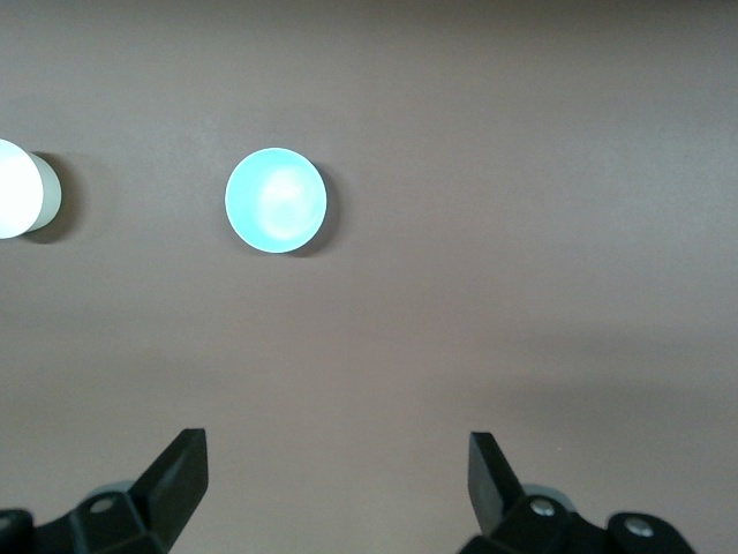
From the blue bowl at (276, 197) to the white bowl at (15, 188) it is 31.9 centimetres.
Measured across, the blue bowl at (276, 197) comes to 12.2 centimetres.
